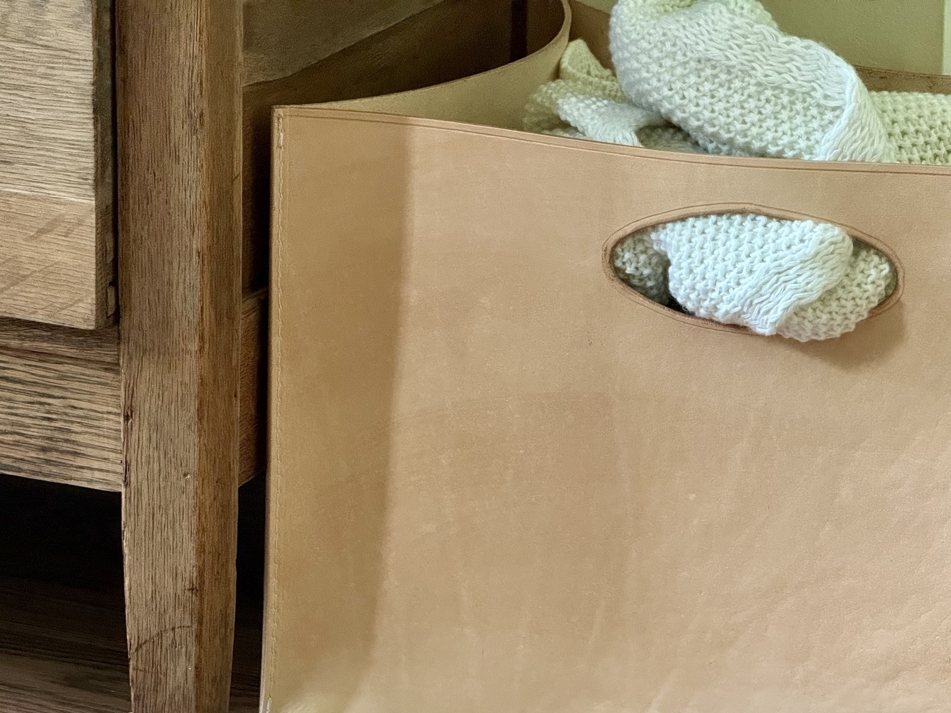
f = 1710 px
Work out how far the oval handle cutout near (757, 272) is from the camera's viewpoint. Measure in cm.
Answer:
71.4
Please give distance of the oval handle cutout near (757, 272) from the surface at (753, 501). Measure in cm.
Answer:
10.4
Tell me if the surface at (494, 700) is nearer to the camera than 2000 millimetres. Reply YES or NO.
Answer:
YES
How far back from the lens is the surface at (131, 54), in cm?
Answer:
70.9
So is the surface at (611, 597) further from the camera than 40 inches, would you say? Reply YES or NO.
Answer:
NO
